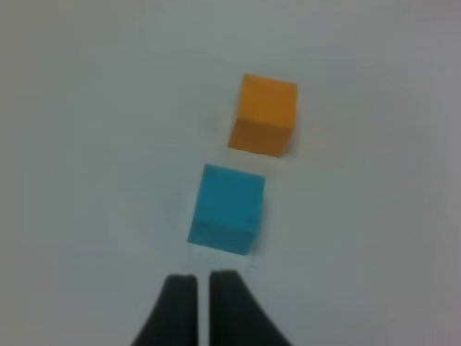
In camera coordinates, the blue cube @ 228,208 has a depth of 13.7 inches.
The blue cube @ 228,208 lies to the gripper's right.
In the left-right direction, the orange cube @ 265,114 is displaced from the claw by 2.3 inches to the right.
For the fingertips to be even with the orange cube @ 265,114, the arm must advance 10.6 inches.
